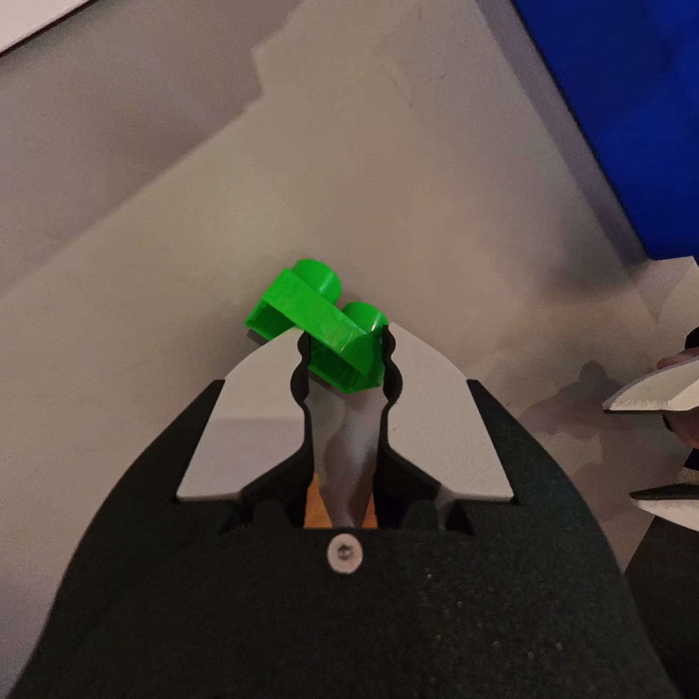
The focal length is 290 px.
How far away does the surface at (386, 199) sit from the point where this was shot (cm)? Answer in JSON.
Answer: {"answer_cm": 17.2}
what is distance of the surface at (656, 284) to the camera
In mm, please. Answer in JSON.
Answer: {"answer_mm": 244}
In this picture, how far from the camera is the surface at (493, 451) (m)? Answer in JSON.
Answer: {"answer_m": 0.070}
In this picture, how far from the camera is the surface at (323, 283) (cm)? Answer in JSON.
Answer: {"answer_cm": 13.3}
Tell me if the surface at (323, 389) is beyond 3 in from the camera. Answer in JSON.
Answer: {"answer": true}
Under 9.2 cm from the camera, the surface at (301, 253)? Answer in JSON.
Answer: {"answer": false}
